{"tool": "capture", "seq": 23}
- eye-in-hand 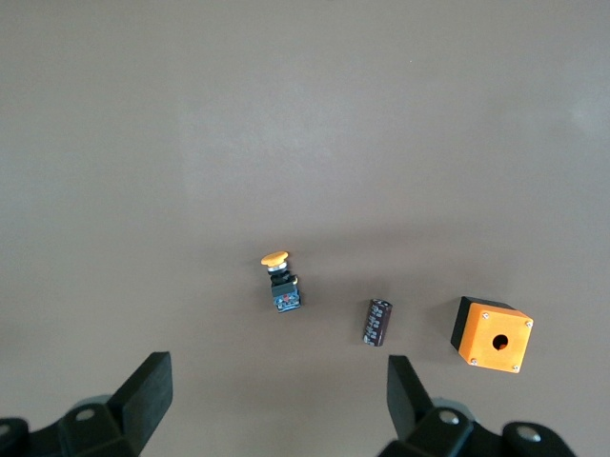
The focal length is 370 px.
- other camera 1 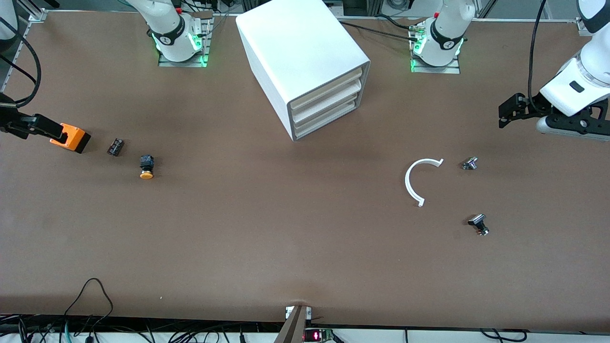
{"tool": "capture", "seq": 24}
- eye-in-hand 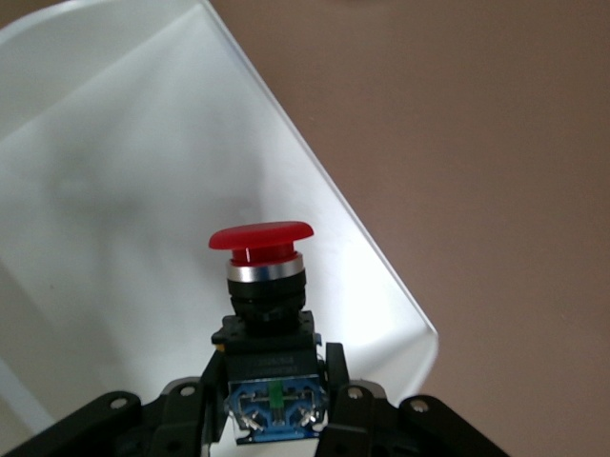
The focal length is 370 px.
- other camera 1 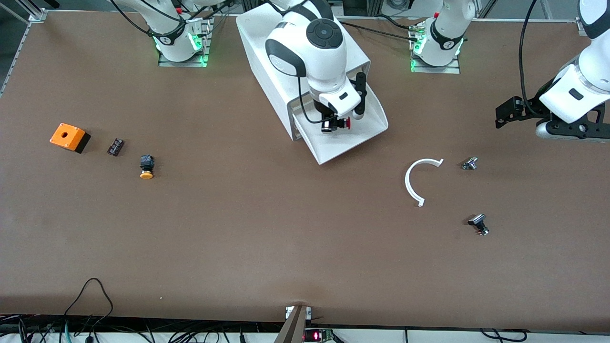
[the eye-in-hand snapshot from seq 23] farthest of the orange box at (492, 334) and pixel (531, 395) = Pixel (531, 395).
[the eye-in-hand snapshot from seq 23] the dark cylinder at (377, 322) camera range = 51.8 centimeters.
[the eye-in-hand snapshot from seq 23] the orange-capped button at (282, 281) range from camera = 51.0 centimeters.
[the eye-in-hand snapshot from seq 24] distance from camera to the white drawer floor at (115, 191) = 22.5 centimeters.
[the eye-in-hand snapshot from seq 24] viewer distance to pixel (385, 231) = 37.6 centimeters.
